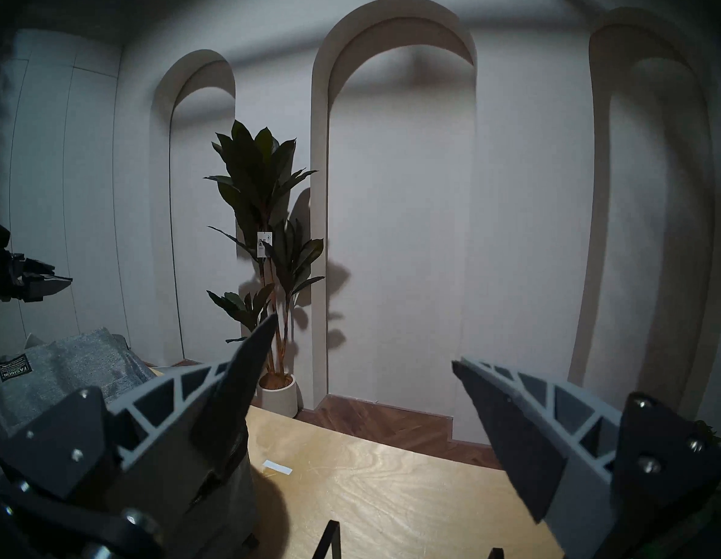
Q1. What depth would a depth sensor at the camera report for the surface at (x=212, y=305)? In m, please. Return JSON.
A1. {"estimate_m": 2.10}

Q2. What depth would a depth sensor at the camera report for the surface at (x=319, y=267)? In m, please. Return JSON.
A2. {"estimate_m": 1.68}

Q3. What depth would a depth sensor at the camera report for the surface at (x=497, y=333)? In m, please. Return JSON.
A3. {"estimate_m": 1.31}

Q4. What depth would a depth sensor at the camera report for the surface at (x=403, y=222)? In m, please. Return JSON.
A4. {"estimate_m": 1.56}

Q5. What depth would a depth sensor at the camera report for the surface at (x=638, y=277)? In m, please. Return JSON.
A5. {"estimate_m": 1.23}

